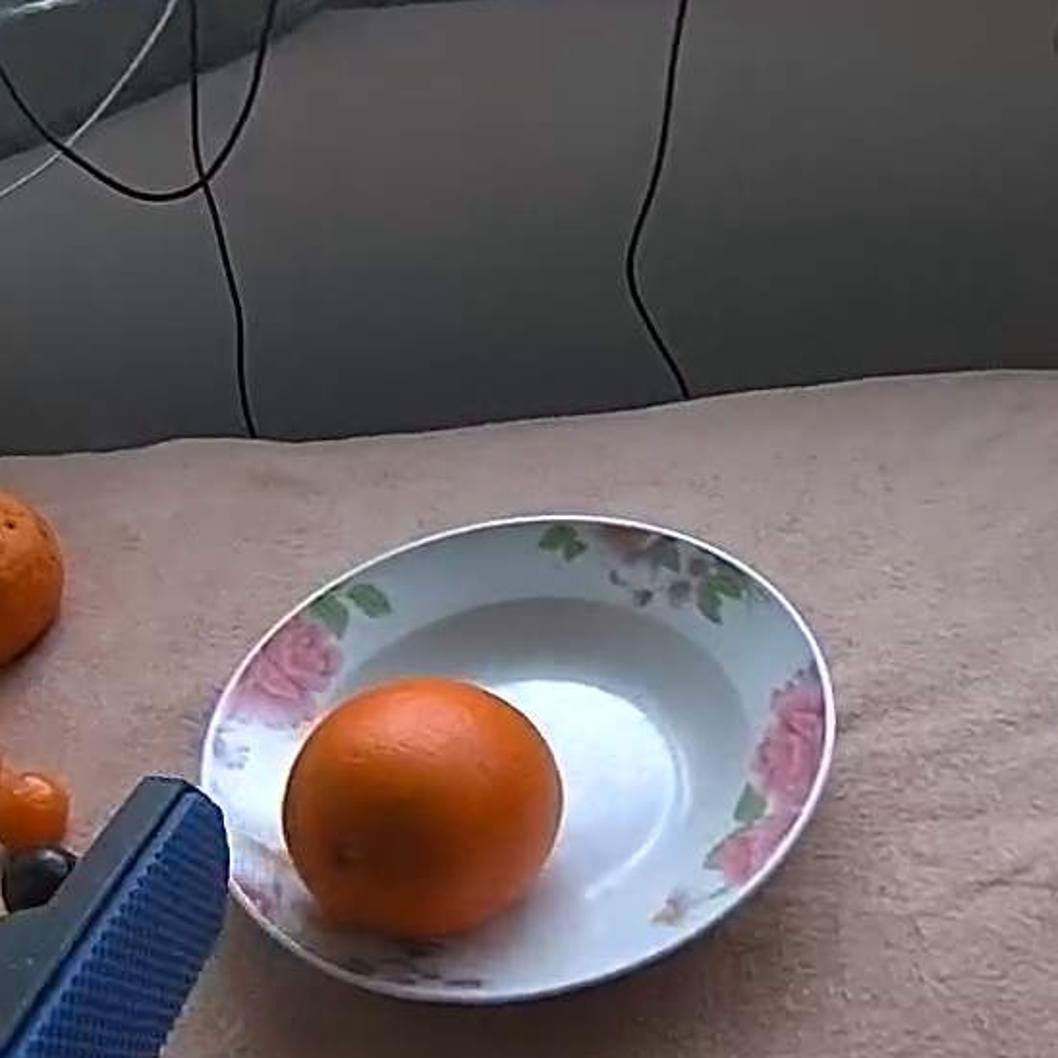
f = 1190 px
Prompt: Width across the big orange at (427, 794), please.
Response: Around 7 centimeters, I'd say.

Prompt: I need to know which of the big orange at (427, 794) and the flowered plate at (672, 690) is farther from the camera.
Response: It's the flowered plate.

